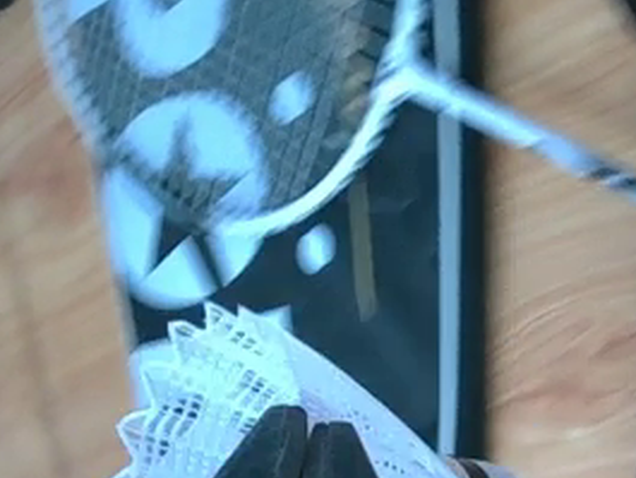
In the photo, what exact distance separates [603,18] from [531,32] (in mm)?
27

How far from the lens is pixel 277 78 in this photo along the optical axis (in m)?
0.43

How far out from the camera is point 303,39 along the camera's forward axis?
41.8 centimetres

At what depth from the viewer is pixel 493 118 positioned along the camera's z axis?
1.118 ft

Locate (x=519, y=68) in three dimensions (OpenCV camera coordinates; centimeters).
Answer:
(7.1, -5.9, 36.2)

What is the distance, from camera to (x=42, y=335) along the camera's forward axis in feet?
1.90

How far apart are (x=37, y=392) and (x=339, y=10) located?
304 mm

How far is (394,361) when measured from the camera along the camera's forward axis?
1.269 ft

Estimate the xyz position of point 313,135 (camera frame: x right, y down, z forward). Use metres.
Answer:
(-0.001, -0.040, 0.414)

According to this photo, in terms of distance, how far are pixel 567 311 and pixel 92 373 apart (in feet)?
0.94

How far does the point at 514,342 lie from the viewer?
0.36 metres

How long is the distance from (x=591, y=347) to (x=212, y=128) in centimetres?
19.7

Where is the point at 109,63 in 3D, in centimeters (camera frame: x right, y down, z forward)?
(-9.8, -8.2, 49.6)

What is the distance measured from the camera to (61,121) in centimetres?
55.9

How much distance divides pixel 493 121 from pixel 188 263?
181 millimetres

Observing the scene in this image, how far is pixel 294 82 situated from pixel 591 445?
18.5 cm

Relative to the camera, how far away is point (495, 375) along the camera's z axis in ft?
1.21

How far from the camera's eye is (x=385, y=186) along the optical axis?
388 millimetres
